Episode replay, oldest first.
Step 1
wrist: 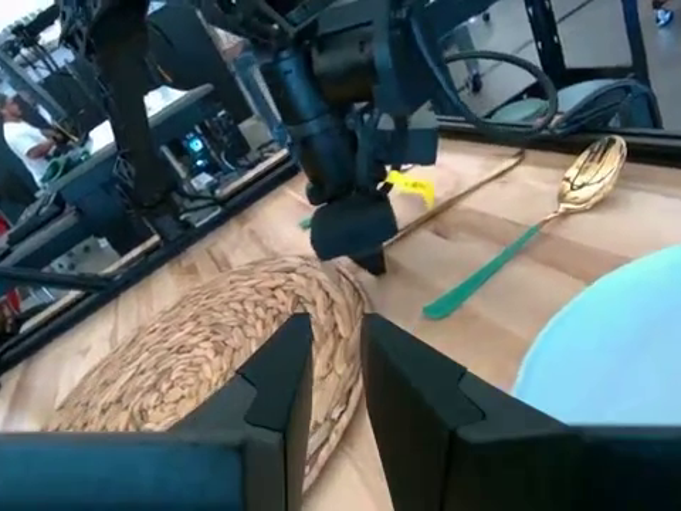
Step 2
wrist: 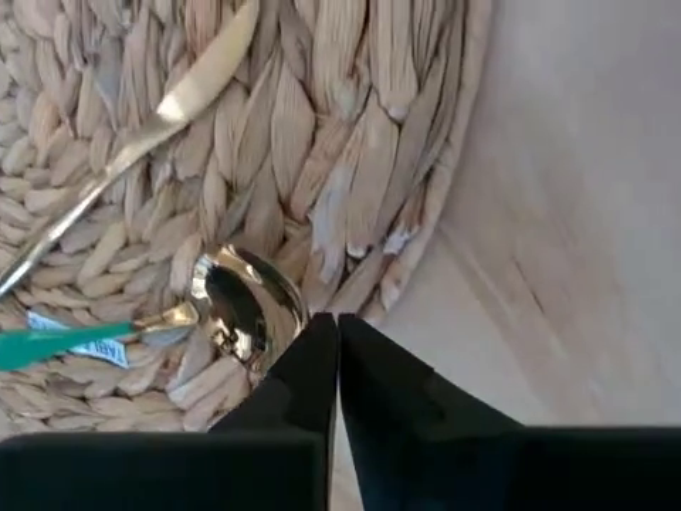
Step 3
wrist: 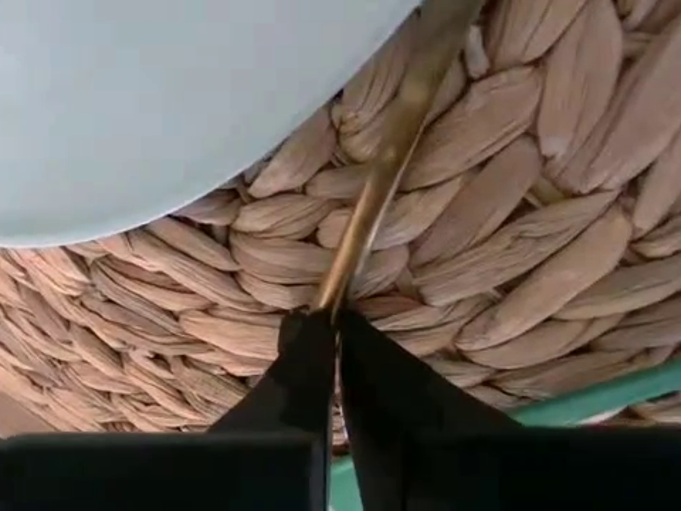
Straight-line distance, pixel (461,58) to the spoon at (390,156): 19 millimetres.
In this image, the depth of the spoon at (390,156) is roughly 85 millimetres.
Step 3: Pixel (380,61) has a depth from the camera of 77 millimetres.
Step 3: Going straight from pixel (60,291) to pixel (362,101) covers 111 millimetres.
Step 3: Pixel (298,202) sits 94 millimetres from the camera.
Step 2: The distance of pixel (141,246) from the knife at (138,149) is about 35 millimetres.
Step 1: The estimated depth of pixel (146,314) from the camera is 605 millimetres.
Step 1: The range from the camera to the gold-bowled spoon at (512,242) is 380 millimetres.
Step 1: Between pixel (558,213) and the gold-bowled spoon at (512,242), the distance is 42 millimetres.
